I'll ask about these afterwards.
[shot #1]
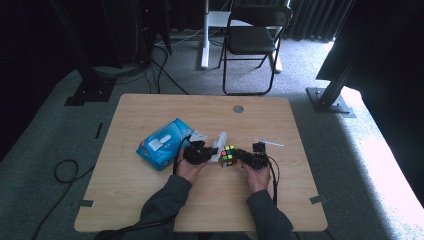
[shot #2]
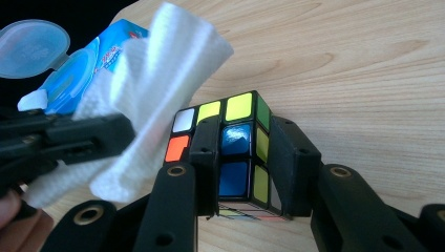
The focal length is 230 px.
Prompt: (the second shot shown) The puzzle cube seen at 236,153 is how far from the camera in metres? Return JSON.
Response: {"answer_m": 0.088}

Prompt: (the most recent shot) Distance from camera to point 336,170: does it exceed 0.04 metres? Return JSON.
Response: {"answer": true}

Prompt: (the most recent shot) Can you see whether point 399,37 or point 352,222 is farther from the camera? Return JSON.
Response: {"answer": "point 399,37"}

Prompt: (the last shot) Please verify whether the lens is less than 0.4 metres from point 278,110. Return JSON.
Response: {"answer": true}

